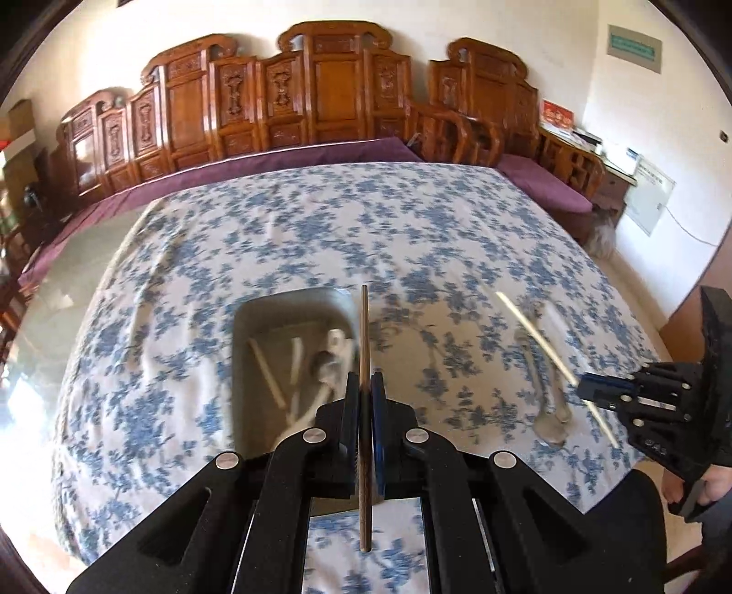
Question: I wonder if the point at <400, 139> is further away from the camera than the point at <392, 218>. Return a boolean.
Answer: True

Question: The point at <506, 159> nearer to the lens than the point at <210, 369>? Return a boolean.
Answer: False

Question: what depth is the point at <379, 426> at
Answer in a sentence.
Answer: The camera is separated from the point at <379, 426> by 8.6 cm.

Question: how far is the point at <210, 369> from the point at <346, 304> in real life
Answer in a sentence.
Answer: The real-world distance between the point at <346, 304> and the point at <210, 369> is approximately 17.1 cm.

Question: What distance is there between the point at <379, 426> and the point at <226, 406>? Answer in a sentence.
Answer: Measured in 3D, the distance from the point at <379, 426> to the point at <226, 406> is 22.9 cm.

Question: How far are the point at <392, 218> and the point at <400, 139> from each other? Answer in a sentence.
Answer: The distance separating the point at <392, 218> and the point at <400, 139> is roughly 96.1 cm.

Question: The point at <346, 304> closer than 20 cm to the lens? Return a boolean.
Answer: False

